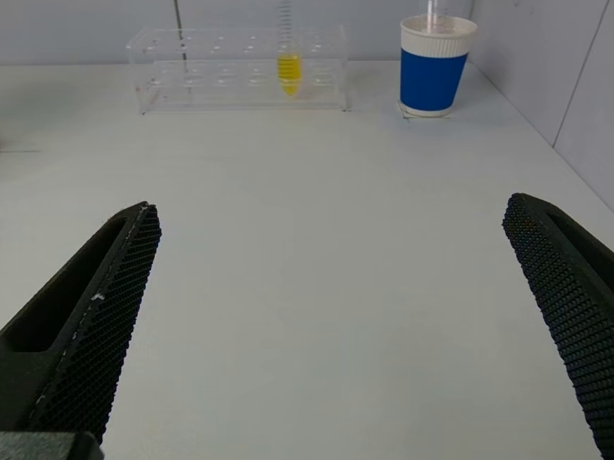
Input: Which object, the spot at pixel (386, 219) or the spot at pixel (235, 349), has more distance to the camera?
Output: The spot at pixel (386, 219) is more distant.
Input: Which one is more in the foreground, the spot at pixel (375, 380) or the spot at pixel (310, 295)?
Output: The spot at pixel (375, 380), by the look of it.
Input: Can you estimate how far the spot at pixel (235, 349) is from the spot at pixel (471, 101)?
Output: Somewhere around 42.9 cm.
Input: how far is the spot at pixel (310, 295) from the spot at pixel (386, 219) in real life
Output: Roughly 10.1 cm in a straight line.
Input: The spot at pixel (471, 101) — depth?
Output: That's 54.3 cm.
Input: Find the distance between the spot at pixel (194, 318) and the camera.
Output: Around 27.7 cm.
